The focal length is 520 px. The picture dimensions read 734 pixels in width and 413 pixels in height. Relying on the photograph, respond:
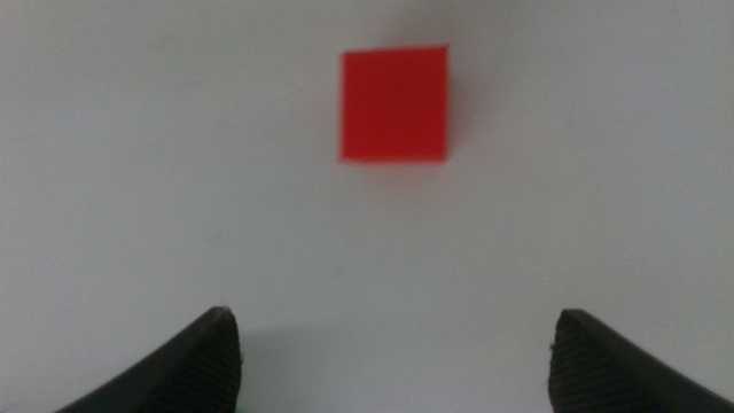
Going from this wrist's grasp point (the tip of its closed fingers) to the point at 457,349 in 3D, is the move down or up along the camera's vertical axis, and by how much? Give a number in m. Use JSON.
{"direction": "down", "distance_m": 0.047}

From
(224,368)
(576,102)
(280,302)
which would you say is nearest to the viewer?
(224,368)

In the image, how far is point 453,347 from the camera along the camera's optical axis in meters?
0.285

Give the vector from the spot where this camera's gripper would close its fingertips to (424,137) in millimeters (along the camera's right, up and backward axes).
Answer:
(18, 61, -106)

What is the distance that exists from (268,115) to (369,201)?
0.075m

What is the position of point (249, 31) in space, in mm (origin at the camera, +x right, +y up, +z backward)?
(-67, 98, -294)

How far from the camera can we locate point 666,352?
27.1 cm

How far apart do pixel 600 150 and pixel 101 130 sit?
0.281m

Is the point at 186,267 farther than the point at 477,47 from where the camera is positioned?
Yes

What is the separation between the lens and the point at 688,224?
265 millimetres

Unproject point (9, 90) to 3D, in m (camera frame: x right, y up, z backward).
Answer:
(-0.212, 0.068, -0.308)

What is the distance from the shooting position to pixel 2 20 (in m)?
0.307

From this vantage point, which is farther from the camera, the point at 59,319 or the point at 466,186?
the point at 59,319

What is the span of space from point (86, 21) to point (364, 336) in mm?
244

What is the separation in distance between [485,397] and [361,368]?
0.069m

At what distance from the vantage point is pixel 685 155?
10.40 inches

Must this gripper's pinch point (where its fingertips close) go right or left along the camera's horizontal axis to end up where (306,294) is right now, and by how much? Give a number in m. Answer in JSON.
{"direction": "left", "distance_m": 0.041}

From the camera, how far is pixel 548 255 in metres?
0.275

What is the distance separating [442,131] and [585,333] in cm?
13.5

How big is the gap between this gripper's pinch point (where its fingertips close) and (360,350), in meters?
0.179

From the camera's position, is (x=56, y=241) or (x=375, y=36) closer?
(x=375, y=36)

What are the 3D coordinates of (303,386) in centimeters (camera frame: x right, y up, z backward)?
(-3.6, -10.3, -29.6)

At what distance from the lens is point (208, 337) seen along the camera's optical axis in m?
0.099

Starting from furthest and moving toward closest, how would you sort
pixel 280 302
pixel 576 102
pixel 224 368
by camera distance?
pixel 280 302
pixel 576 102
pixel 224 368

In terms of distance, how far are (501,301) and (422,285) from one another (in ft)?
0.141

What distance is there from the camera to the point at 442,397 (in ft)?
0.941

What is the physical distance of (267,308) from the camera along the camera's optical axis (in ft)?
0.974
